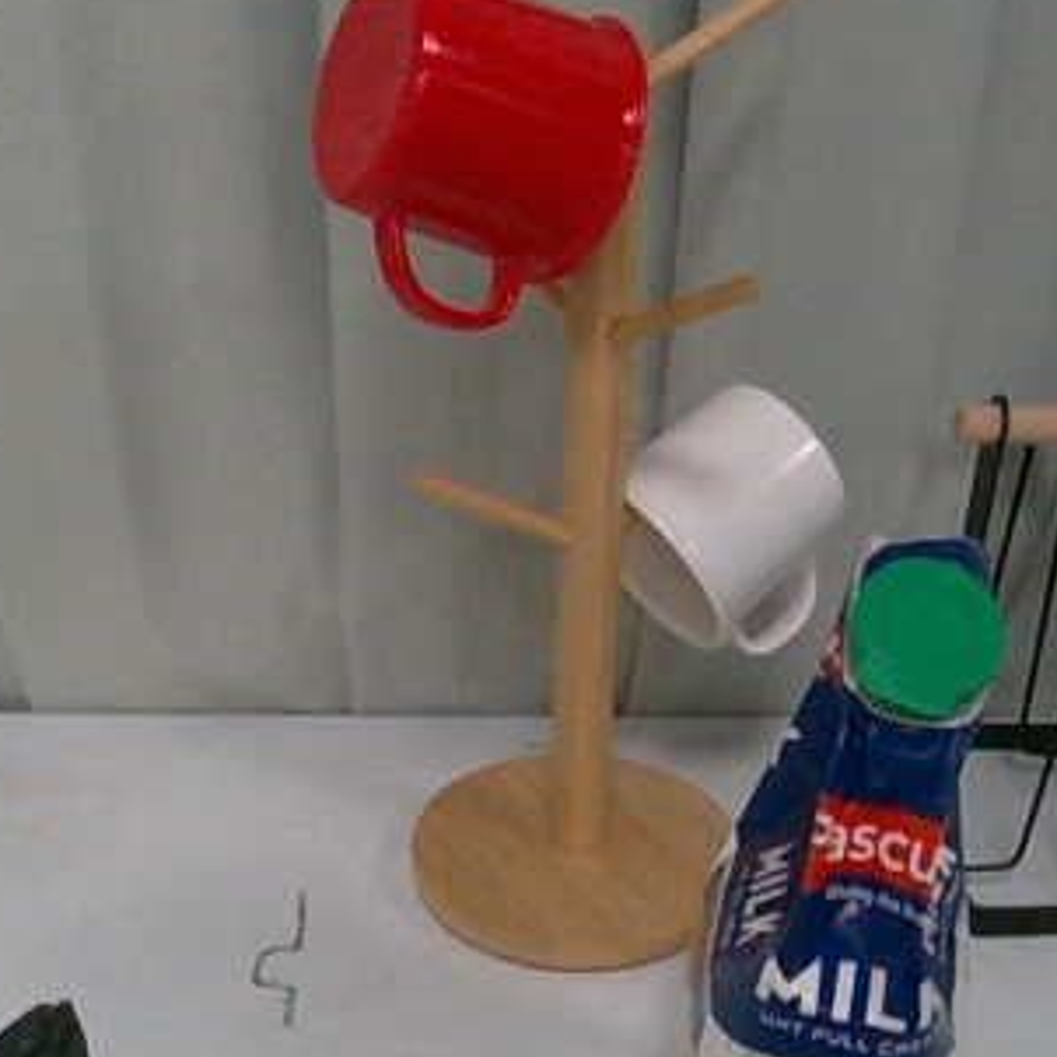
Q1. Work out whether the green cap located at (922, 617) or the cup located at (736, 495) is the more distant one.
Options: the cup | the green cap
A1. the cup

